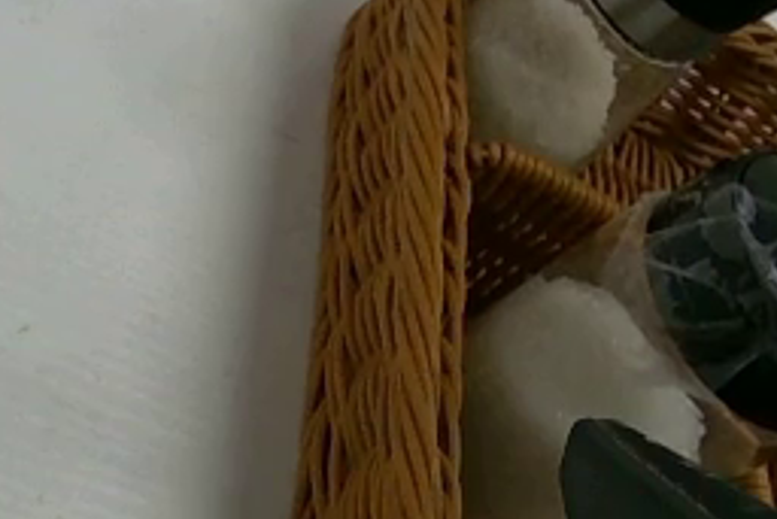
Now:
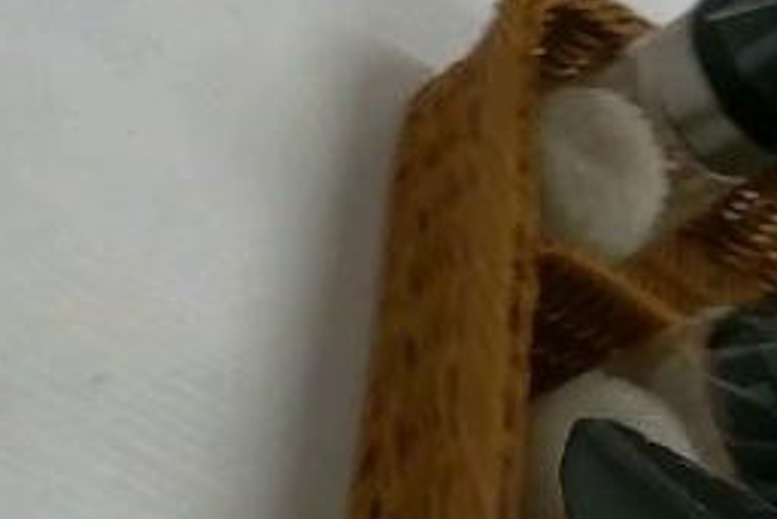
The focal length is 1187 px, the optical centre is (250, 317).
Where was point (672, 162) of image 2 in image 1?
[613, 55]
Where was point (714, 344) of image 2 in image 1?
[653, 226]
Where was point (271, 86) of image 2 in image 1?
[196, 21]
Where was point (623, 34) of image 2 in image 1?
out of view
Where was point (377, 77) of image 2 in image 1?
[311, 4]
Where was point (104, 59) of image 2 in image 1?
[14, 6]
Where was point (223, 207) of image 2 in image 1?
[150, 147]
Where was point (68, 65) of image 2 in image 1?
out of view
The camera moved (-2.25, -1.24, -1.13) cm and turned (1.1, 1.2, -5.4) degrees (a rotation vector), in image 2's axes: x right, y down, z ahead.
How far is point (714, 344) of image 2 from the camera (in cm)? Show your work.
Same point in image 1: (653, 226)
Lens distortion: small
With the camera's turn undone = (653, 226) rotated by (-1.1, -1.2, 5.4) degrees = (631, 286)
Disparity in x = 631 - 714 = -83 px
Pixels from centre = 631 - 250 = 381 px
Depth = (focal length × move right - pixels from centre × move ahead) / disparity = (1187 × (-2.25) - 381 × (-1.13)) / (-83) = (-2670.75 - (-430.53)) / (-83) = -2240.22 / (-83) = 27.0 cm
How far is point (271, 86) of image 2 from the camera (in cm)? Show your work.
Same point in image 1: (196, 21)
Lens distortion: small
With the camera's turn undone = (196, 21) rotated by (-1.1, -1.2, 5.4) degrees = (198, 40)
Disparity in x = 198 - 271 = -73 px
Pixels from centre = 198 - 250 = -52 px
Depth = (focal length × move right - pixels from centre × move ahead) / disparity = (1187 × (-2.25) - (-52) × (-1.13)) / (-73) = (-2670.75 - 58.76) / (-73) = -2729.51 / (-73) = 37.4 cm
